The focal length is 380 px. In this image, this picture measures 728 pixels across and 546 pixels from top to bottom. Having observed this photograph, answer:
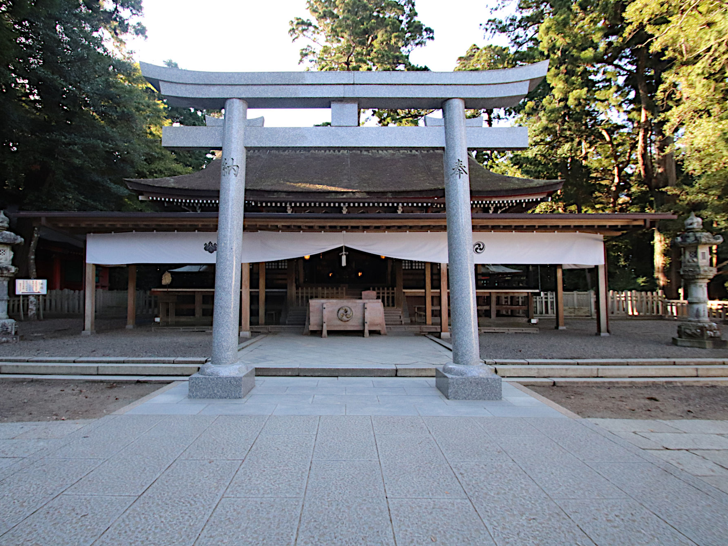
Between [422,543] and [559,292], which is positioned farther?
[559,292]

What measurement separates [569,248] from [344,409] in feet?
26.5

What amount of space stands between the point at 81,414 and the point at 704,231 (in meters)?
11.6

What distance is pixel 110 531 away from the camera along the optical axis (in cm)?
194

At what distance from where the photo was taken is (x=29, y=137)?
529 inches

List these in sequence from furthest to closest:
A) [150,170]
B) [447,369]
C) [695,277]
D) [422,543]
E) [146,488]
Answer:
[150,170] → [695,277] → [447,369] → [146,488] → [422,543]

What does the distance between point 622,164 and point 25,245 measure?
28913 millimetres

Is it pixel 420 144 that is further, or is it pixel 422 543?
pixel 420 144

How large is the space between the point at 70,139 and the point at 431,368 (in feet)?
51.0

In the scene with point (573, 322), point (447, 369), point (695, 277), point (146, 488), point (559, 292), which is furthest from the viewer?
point (573, 322)

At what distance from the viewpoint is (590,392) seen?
5554mm

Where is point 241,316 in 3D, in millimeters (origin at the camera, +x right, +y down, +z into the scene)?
(-3460, 1231, 10472)

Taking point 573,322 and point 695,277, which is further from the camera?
point 573,322

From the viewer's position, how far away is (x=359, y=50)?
73.2 ft

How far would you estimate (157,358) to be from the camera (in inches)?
251

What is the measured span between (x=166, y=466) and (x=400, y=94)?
4622 mm

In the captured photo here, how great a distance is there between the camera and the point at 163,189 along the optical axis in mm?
11758

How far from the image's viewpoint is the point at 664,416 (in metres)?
4.46

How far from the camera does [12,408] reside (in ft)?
14.6

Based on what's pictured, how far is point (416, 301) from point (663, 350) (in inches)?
269

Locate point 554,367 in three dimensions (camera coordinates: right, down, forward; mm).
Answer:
(3117, 1540, 6237)

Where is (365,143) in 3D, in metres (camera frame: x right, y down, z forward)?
(0.01, -1.63, 4.73)

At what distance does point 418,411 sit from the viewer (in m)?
4.03
